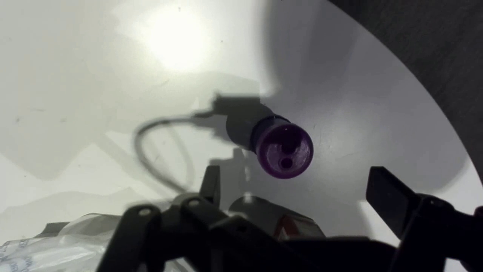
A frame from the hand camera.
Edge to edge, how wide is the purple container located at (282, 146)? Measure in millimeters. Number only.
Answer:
45
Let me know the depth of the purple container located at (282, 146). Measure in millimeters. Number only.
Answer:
224
